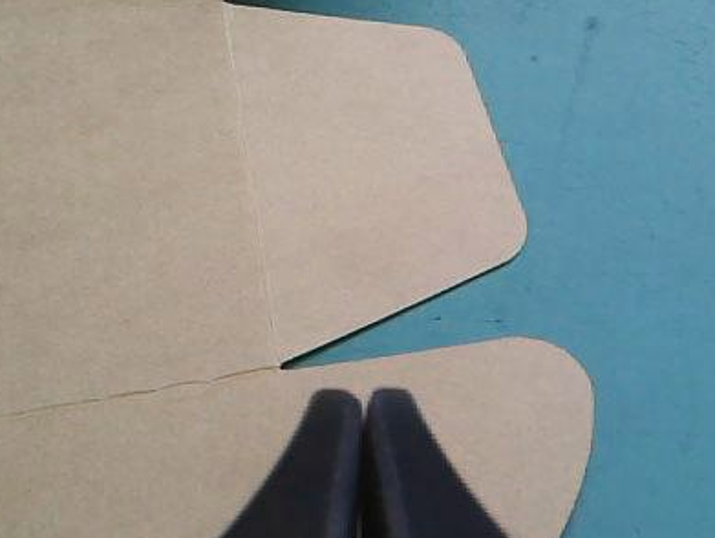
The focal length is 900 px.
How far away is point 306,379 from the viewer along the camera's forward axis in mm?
293

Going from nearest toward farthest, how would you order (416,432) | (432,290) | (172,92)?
(416,432) → (432,290) → (172,92)

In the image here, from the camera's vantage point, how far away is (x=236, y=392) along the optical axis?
0.290m

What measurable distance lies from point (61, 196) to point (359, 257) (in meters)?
0.115

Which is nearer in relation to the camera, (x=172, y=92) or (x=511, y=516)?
(x=511, y=516)

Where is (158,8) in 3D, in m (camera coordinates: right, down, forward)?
(-0.091, -0.119, 0.405)

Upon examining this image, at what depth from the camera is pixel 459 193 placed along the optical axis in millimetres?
342

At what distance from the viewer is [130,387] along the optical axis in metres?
0.290

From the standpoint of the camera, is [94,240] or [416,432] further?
[94,240]

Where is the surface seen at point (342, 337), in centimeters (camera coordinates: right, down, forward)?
(-0.5, 2.3, 30.3)

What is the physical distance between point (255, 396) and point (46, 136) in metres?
0.146

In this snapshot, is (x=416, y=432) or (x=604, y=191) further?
(x=604, y=191)

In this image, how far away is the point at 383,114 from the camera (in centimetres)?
36.7

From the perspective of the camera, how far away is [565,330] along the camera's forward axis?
307mm

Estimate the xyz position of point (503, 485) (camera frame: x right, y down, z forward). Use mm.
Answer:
(43, 64, 273)

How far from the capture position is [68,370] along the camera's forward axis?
0.293 m

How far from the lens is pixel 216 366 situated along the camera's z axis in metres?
0.295

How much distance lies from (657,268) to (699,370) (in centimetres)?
4.2

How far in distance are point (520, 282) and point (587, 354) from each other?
34mm

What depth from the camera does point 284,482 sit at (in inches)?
3.70

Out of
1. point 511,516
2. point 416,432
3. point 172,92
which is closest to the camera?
point 416,432

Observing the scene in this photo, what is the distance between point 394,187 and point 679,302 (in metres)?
0.110

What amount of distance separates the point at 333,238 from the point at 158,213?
0.066 meters
